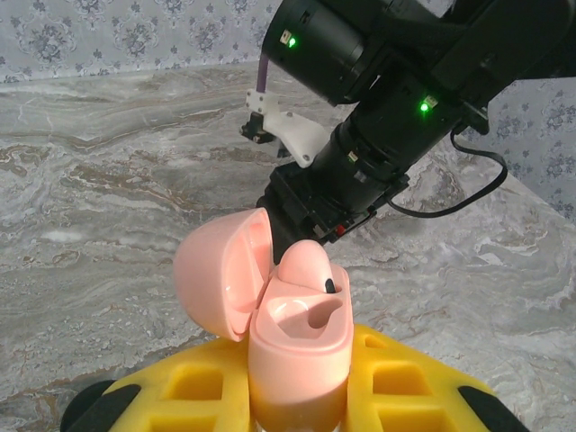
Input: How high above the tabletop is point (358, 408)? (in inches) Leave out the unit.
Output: 9.9
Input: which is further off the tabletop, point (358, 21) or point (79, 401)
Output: point (358, 21)
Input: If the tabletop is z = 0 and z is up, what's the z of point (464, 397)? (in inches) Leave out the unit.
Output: 10.0
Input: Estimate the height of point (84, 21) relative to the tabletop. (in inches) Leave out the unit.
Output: 2.4
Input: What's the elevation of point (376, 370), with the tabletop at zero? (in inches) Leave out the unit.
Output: 9.7
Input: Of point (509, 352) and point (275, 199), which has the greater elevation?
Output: point (275, 199)
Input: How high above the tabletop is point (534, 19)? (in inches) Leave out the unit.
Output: 11.1
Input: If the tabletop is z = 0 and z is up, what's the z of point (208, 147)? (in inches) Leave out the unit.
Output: 0.0
